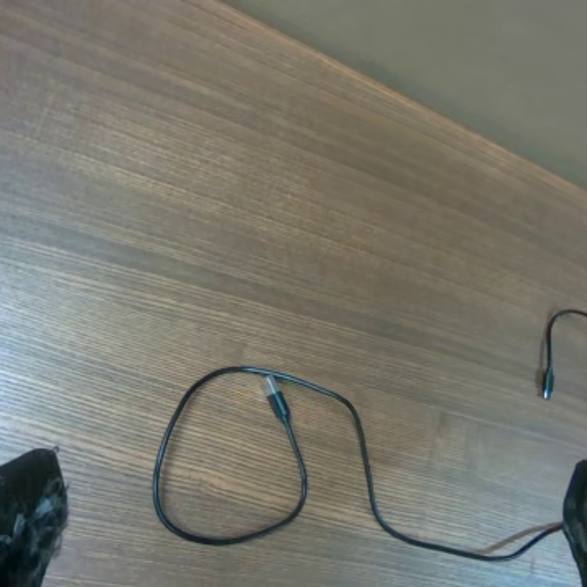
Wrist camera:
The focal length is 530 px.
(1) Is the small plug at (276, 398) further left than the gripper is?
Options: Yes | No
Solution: Yes
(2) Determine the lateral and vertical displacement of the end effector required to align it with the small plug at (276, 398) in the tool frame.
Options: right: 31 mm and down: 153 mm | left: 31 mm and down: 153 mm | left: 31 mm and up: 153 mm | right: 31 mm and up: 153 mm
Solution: left: 31 mm and down: 153 mm
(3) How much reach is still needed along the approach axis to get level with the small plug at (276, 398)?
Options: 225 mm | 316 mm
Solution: 225 mm
